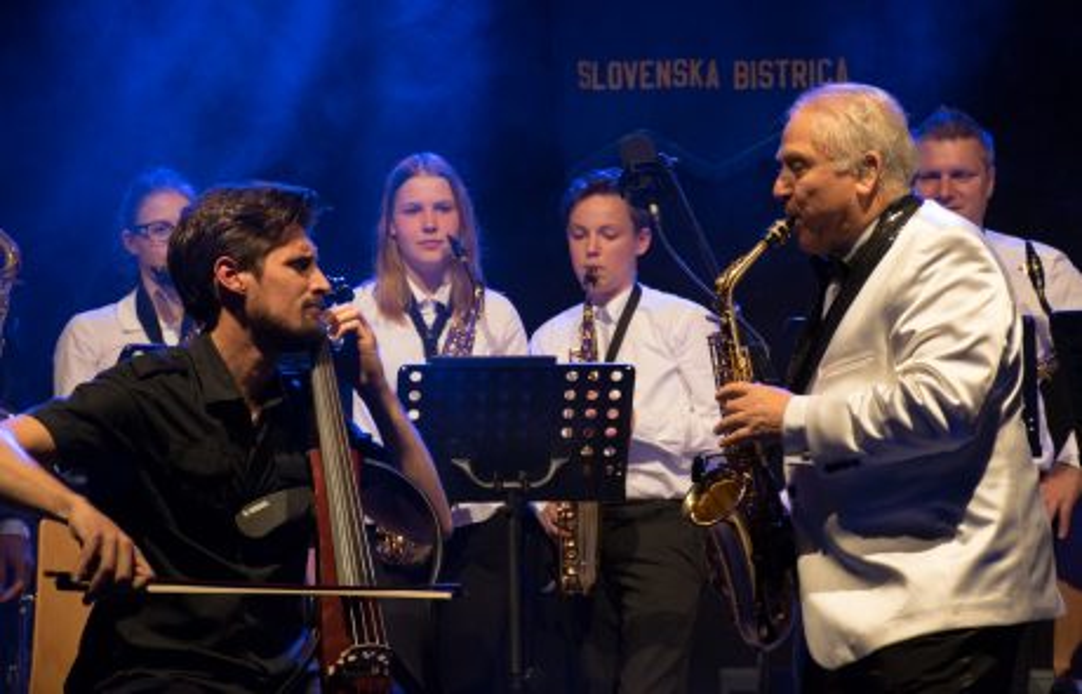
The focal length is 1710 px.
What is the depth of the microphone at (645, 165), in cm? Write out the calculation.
Edge pixels: (640, 130), (648, 210)
Physical span across the line of sight: about 32.8 cm
Span in the image = sqrt((648 - 640)^2 + (210 - 130)^2) = 80 px
Depth = focal length * physical span / span in the image = 1710 * 32.8 / 80 = 701.1 cm
